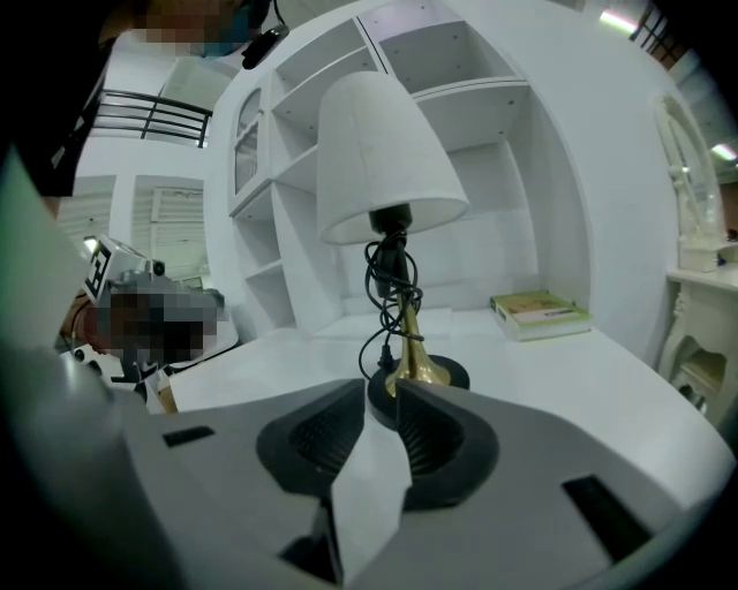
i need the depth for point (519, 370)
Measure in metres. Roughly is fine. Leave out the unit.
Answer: 0.19
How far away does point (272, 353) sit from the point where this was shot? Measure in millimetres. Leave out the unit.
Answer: 445
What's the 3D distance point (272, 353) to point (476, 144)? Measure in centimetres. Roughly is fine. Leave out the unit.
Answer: 87
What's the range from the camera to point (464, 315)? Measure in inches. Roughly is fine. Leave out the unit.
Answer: 17
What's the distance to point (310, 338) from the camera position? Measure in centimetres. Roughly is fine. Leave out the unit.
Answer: 51
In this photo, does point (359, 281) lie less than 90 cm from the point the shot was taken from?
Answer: yes
